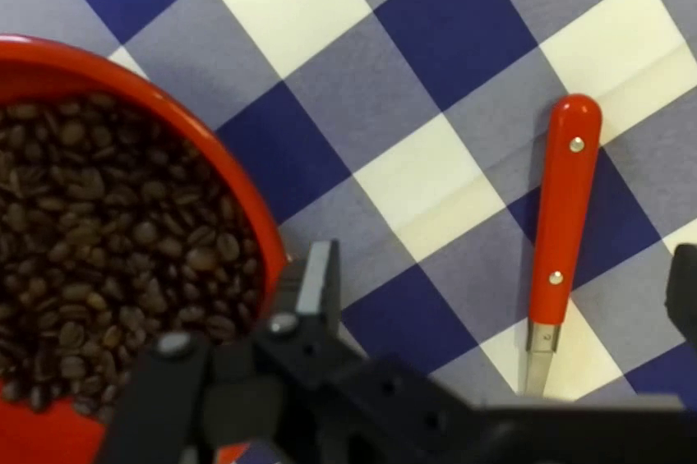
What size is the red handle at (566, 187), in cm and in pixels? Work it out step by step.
True size ≈ 8.9 cm
Edges: (550, 323), (578, 94)
Size in the image = sqrt((578 - 550)^2 + (323 - 94)^2) = 231 px
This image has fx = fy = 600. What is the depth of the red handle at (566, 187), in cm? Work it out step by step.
Distance = focal length * true size / size in the image = 600 * 8.9 / 231 = 23.1 cm
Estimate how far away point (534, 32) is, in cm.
21.5
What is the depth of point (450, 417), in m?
0.084
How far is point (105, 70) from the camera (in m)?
0.172
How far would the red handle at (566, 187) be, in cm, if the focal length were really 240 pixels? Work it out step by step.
Distance = focal length * true size / size in the image = 240 * 8.9 / 231 = 9.2 cm
